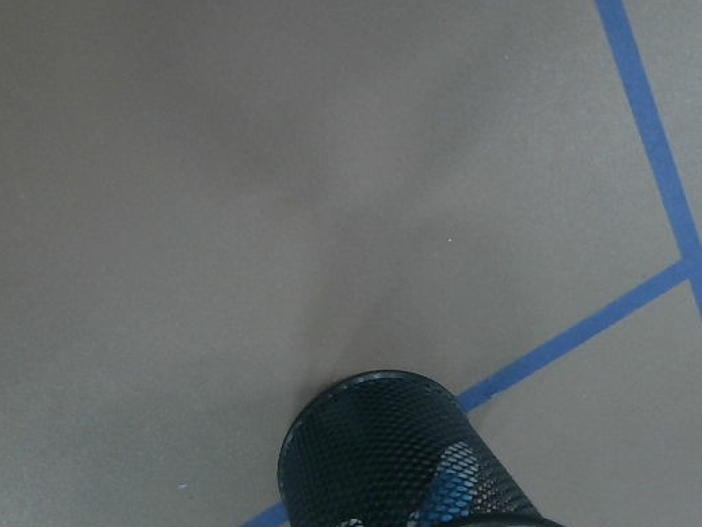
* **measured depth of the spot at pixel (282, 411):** 9.6 inches
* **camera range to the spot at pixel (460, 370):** 10.1 inches
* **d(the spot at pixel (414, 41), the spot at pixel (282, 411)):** 5.7 inches
